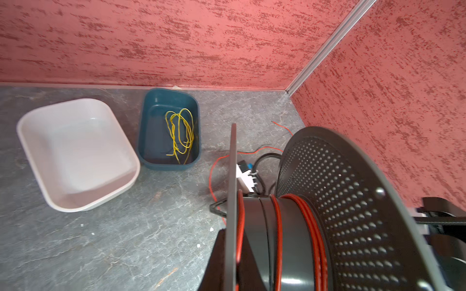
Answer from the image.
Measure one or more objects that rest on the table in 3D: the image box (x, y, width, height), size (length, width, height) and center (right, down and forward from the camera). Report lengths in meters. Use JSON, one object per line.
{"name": "white plastic tray", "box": [17, 99, 123, 113], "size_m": [0.253, 0.172, 0.061], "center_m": [-0.347, 0.019, 0.385]}

